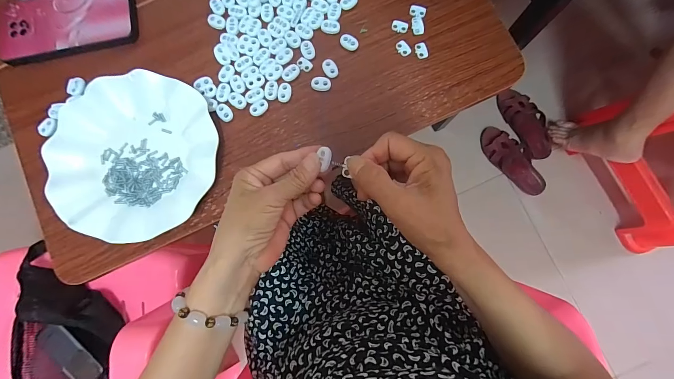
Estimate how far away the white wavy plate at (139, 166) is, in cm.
33.7
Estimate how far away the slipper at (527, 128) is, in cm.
83.5
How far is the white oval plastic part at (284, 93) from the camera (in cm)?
35.4
